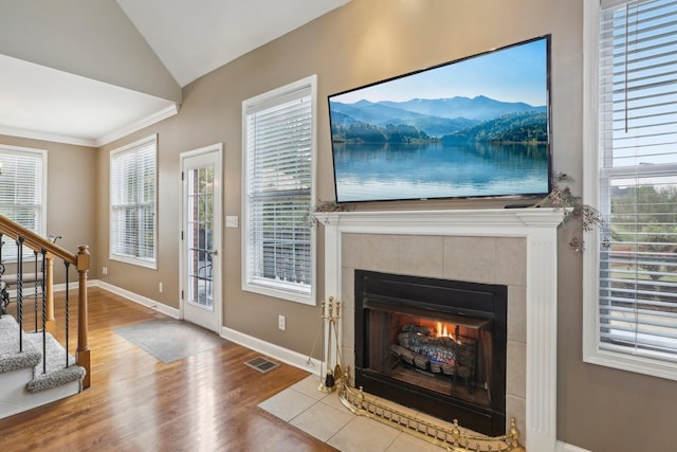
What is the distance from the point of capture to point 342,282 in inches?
101

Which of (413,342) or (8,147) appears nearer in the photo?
(413,342)

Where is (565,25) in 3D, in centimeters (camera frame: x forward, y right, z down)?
(173, 119, -104)

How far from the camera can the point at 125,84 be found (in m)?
3.77

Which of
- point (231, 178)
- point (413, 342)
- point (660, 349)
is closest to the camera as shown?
point (660, 349)

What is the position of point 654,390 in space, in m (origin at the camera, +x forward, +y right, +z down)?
(1.56, 1.48, 0.77)

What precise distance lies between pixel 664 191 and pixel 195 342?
384 cm

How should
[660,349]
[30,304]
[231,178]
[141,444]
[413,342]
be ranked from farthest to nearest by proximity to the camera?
[30,304]
[231,178]
[413,342]
[141,444]
[660,349]

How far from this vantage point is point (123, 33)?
12.2ft

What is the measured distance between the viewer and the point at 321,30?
276 centimetres

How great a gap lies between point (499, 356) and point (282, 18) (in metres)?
3.10

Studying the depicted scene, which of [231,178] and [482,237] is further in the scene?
[231,178]

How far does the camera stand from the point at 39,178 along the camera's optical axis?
18.7 feet

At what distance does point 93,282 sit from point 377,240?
6306 millimetres

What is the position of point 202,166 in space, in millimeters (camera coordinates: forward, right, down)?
(3938, -1612, -702)

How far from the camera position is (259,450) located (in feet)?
6.11

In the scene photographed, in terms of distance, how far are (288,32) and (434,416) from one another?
3.27 metres

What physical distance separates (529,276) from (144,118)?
5.27m

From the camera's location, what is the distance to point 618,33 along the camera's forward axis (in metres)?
1.66

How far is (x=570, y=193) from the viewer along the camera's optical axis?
68.1 inches

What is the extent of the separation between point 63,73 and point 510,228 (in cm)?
432

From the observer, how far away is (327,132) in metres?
2.71

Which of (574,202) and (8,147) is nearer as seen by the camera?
(574,202)
